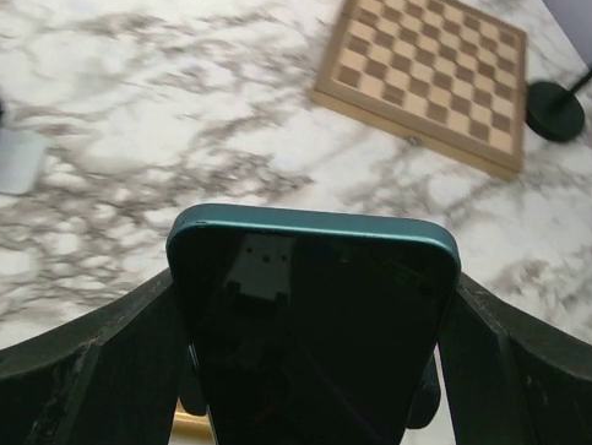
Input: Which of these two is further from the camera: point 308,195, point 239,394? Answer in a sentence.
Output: Between point 239,394 and point 308,195, the one that lies farther from the camera is point 308,195.
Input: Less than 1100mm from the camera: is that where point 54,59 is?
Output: yep
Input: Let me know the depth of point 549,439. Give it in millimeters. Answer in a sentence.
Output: The z-distance from the camera to point 549,439 is 65mm.
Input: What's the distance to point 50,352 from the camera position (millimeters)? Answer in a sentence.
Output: Measured from the camera, point 50,352 is 84mm away.
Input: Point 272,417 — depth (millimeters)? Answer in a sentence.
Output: The photo places point 272,417 at a depth of 164mm.
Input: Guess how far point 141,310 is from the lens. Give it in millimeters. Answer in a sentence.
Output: In camera coordinates, point 141,310 has a depth of 107mm.
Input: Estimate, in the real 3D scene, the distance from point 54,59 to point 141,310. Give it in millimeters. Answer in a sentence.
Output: The straight-line distance between point 54,59 and point 141,310 is 528mm.
